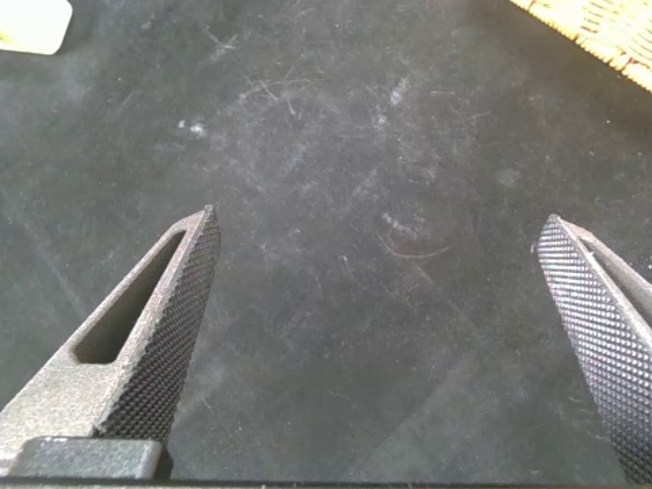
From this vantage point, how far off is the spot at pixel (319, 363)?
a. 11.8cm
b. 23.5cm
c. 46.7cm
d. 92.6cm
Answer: b
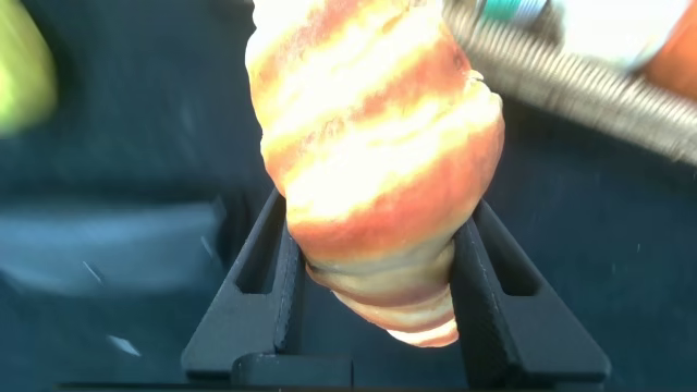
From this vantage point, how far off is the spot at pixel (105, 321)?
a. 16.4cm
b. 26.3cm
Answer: b
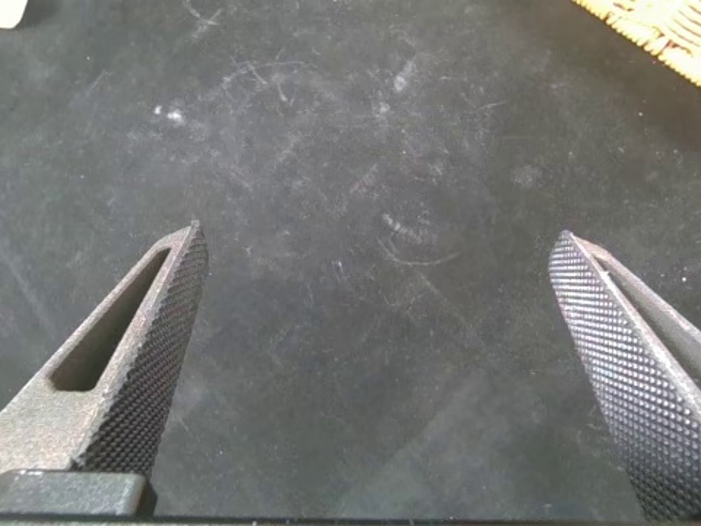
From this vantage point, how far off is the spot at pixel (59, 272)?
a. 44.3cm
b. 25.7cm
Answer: b
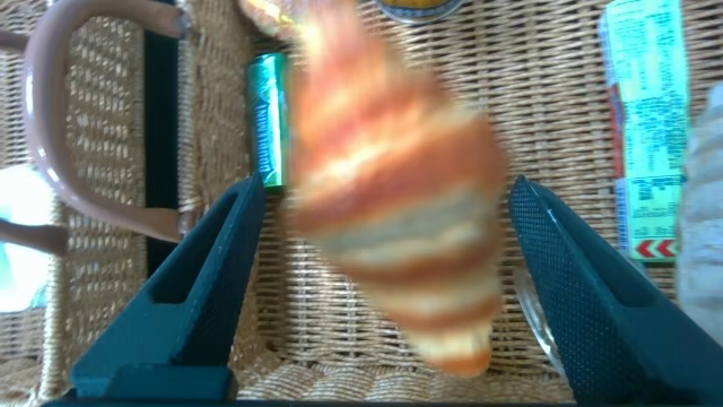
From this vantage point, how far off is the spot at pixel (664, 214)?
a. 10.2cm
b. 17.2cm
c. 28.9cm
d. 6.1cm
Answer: b
